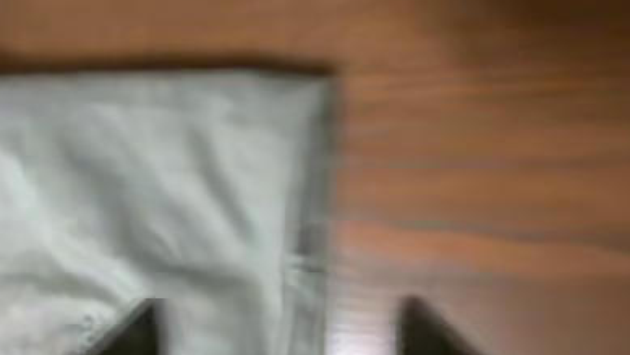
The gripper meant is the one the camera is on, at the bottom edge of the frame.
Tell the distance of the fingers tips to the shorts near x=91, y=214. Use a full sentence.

The distance separating the shorts near x=91, y=214 from the fingertips is 18.3 centimeters.

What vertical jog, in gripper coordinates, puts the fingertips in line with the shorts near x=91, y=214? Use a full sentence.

The up/down move of the end effector in its own frame that lines it up with the shorts near x=91, y=214 is 6.4 centimeters down.

